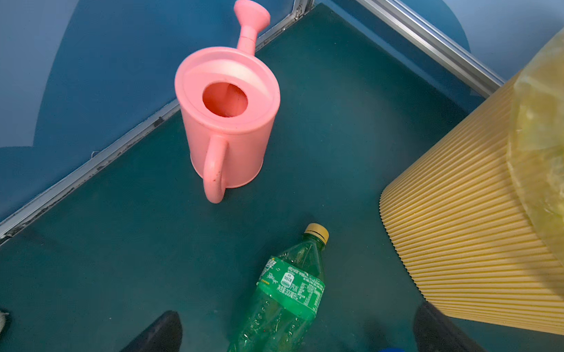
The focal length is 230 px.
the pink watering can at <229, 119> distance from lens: 20.1 cm
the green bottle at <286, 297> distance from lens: 22.5 cm
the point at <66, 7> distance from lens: 20.7 cm
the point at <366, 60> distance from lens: 47.2 cm
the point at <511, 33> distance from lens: 38.1 cm
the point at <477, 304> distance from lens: 23.2 cm
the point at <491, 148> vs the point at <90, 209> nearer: the point at <491, 148>
